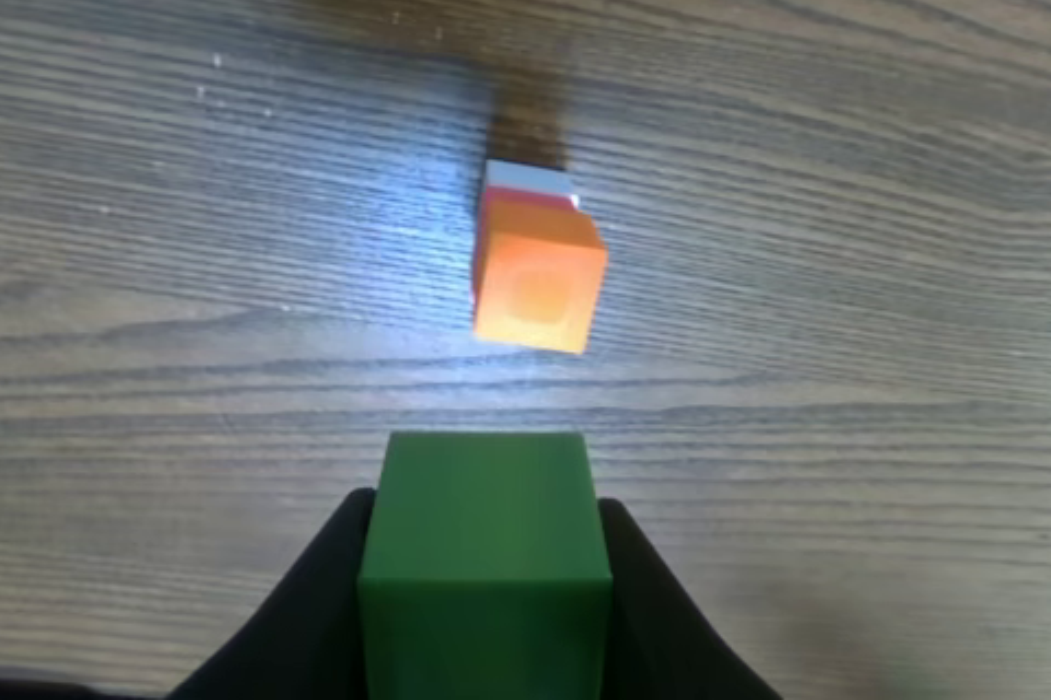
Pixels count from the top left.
### Starting at the camera, which would the arm touch after the shorter straight move, the orange cube at pixel (541,254) or the green cube at pixel (482,569)?
the green cube

### Sweeping a ruler's edge top-to-bottom across the picture, which object does it meet first, the orange cube at pixel (541,254) or the green cube at pixel (482,569)?
the orange cube

### If depth keying removed only the more distant of the orange cube at pixel (541,254) and the green cube at pixel (482,569), would the green cube at pixel (482,569) disappear from the picture?
no

### Scrolling through this picture from its lower end, which of the orange cube at pixel (541,254) or the green cube at pixel (482,569) do you come across first?
the green cube

